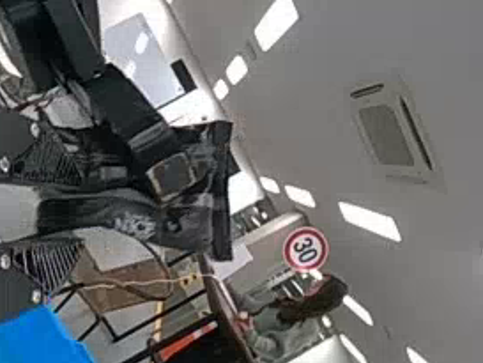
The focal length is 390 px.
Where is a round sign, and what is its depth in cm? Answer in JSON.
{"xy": [306, 245], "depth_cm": 376.5}
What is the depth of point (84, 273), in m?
1.869
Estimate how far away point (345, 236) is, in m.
5.227
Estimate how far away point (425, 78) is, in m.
2.508
